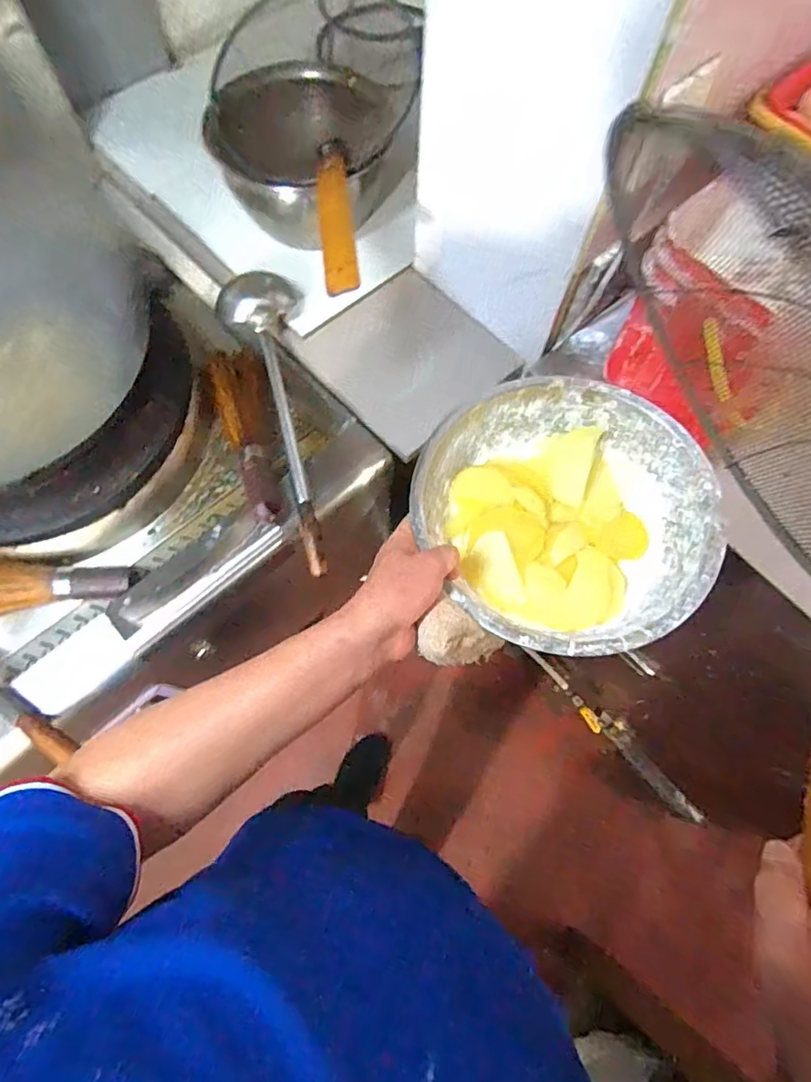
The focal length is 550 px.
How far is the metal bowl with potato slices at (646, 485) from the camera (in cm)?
51.7
